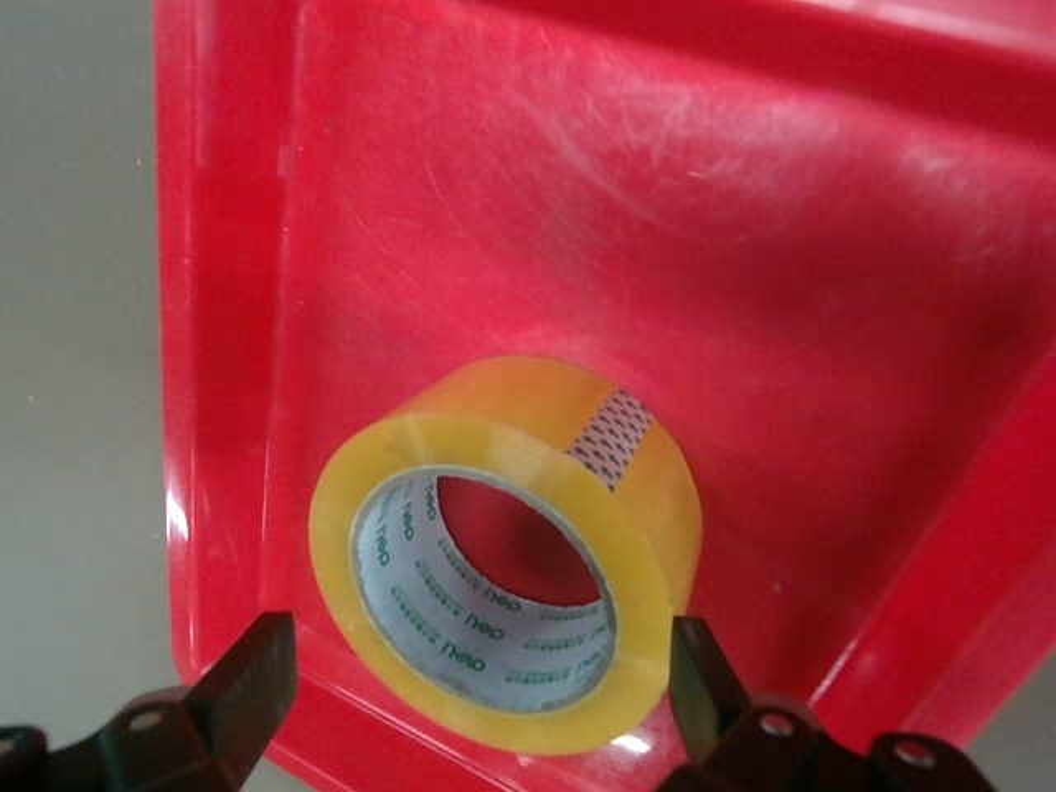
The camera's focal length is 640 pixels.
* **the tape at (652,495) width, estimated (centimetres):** 10.8
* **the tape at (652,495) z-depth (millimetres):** 165
